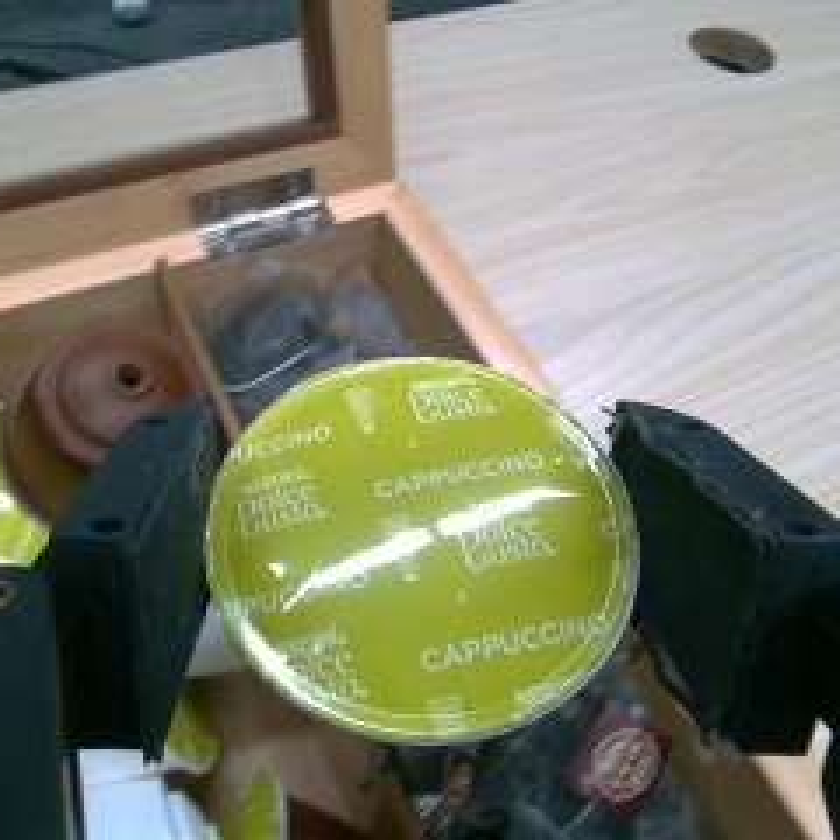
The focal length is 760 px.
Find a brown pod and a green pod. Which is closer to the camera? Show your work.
Brown pod: pixel (96, 397), depth ≈ 16.5 cm
Green pod: pixel (421, 544), depth ≈ 8.7 cm
Compare the depths: 8.7 < 16.5
Closer to the camera: green pod
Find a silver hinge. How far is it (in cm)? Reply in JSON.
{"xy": [257, 211], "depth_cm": 22.5}
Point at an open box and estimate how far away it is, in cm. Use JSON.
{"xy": [134, 225], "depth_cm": 21.4}
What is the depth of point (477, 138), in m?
0.38
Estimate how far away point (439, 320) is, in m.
0.21
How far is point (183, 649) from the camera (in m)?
0.08
